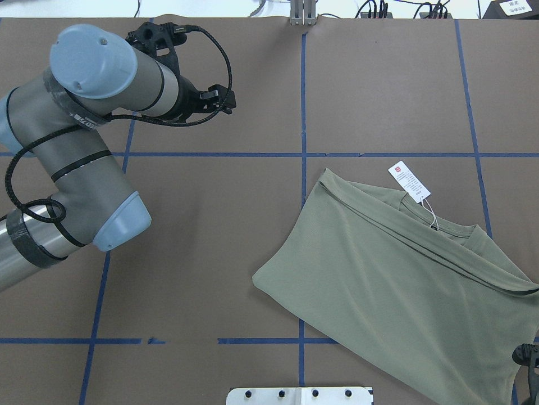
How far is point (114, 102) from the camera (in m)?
0.462
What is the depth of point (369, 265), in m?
0.801
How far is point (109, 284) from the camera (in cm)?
79.1
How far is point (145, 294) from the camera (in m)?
0.787
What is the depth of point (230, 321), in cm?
76.7
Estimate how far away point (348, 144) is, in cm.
90.7
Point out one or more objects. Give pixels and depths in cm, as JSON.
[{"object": "aluminium frame post", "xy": [302, 12], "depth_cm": 99.4}]
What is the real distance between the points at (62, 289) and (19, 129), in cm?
45.4
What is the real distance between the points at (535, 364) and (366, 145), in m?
0.536
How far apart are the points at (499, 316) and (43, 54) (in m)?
1.217
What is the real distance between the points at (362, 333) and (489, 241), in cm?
33.1
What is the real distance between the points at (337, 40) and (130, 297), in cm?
78.0
